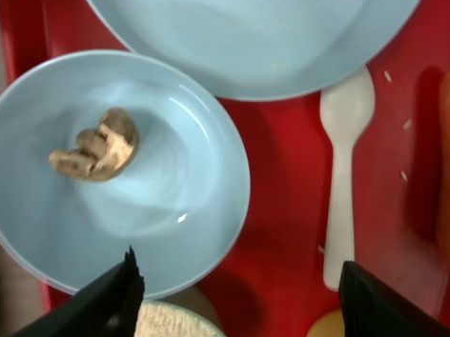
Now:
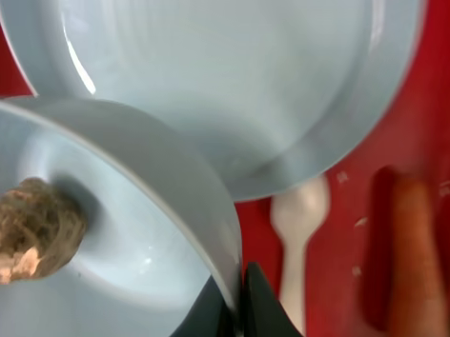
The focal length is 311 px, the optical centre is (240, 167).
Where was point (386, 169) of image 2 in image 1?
[431, 69]
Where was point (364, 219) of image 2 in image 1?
[410, 121]
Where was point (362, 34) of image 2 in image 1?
out of view
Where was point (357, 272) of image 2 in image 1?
[405, 178]
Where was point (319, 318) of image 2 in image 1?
[368, 225]
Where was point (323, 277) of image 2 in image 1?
[371, 182]
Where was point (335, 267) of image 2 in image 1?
[382, 172]
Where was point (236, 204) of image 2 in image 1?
[284, 105]
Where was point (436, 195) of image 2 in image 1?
out of view
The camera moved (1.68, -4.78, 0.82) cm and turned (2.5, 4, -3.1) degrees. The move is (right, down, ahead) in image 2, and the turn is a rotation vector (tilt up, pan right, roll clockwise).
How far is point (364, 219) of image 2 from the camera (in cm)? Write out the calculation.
Same point in image 1: (410, 121)
Lens distortion: small
Without the rotation = (410, 121) rotated by (-2.5, -4, 3.1) degrees = (384, 144)
Shift in y = 144 - 219 = -75 px
Pixels from centre = 144 - 167 = -23 px
Depth = (focal length × move down - pixels from centre × move ahead) / shift = (311 × (-4.78) - (-23) × 0.82) / (-75) = (-1486.58 - (-18.86)) / (-75) = -1467.72 / (-75) = 19.6 cm
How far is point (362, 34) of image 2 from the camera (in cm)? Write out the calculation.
Same point in image 1: out of view, so can't triangulate
Depth ≈ 16.1 cm
